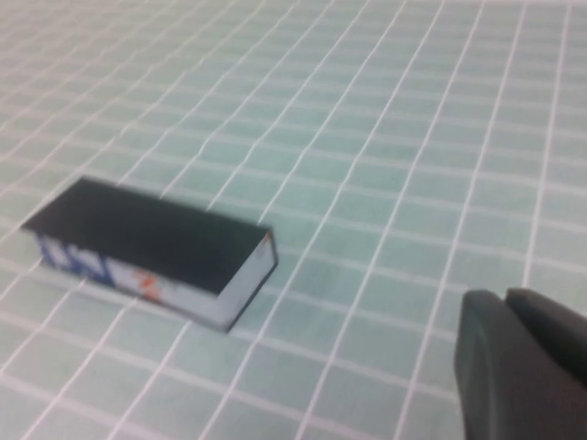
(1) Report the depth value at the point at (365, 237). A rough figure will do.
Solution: Seen from the camera, the point at (365, 237) lies at a depth of 42 centimetres.
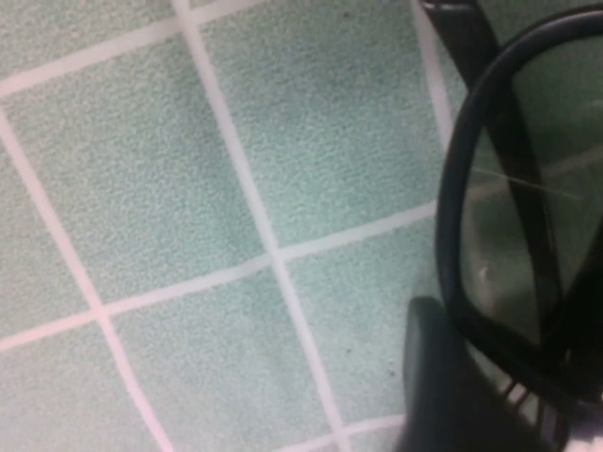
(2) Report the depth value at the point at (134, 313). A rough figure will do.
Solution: Seen from the camera, the point at (134, 313) lies at a depth of 12 centimetres.
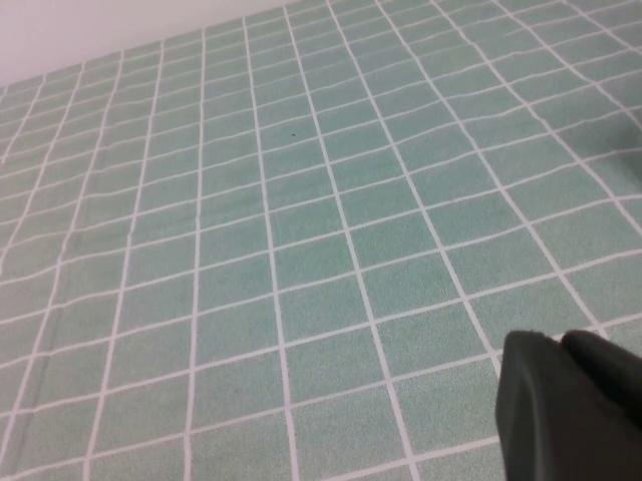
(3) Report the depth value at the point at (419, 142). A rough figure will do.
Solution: Seen from the camera, the point at (419, 142) lies at a depth of 49 centimetres.
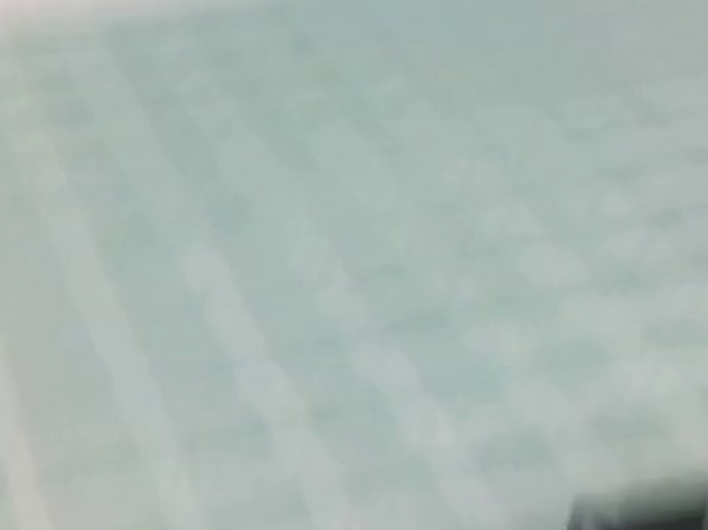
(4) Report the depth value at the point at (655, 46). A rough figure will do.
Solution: Seen from the camera, the point at (655, 46) lies at a depth of 70 centimetres.
